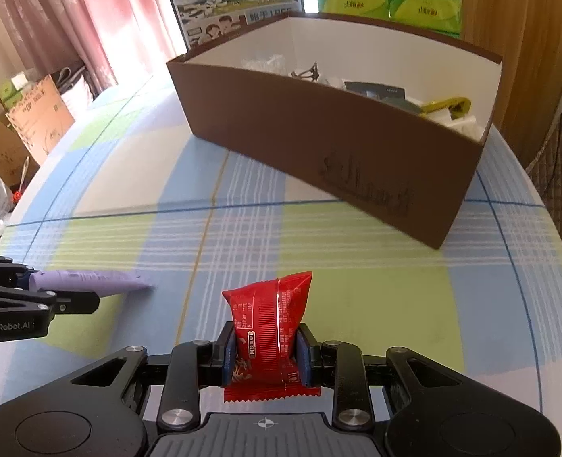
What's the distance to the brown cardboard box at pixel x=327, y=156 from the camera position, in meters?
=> 0.26
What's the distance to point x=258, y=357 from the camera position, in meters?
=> 0.11
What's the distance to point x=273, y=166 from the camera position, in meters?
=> 0.33
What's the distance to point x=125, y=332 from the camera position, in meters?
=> 0.23
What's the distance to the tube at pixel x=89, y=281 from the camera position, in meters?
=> 0.20
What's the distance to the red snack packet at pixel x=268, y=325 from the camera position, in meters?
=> 0.12
